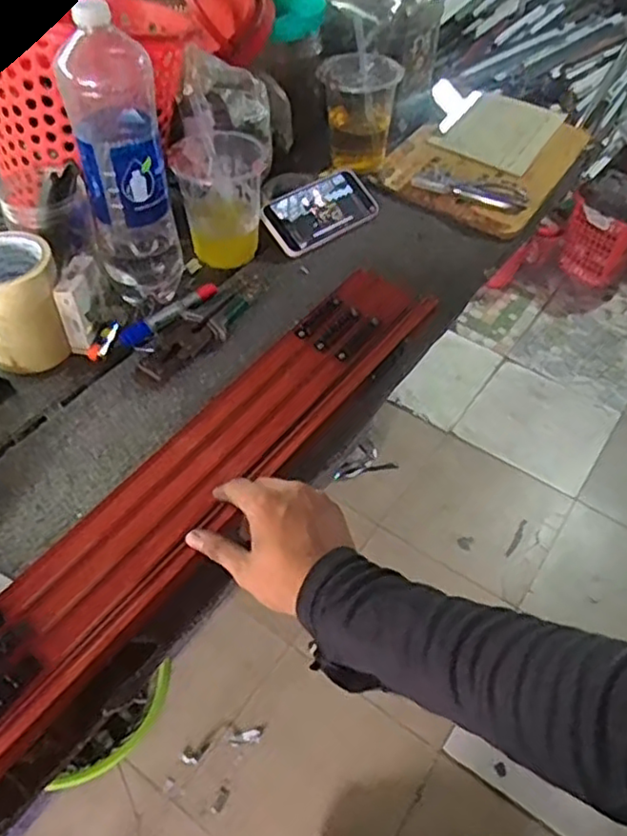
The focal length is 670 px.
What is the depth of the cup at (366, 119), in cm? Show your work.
Edges: (360, 52), (360, 173)
Actual size across the view ≈ 17.3 cm
Size in pixels = 173 - 52 = 121 px
Distance from the camera = focal length · actual size / size in pixels = 670 · 17.3 / 121 = 95.8 cm
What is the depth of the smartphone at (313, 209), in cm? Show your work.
Edges: (271, 237), (366, 187)
Actual size across the view ≈ 14.4 cm
Size in pixels = √((366 - 271)² + (237 - 187)²) = 107 px
Distance from the camera = focal length · actual size / size in pixels = 670 · 14.4 / 107 = 90.2 cm
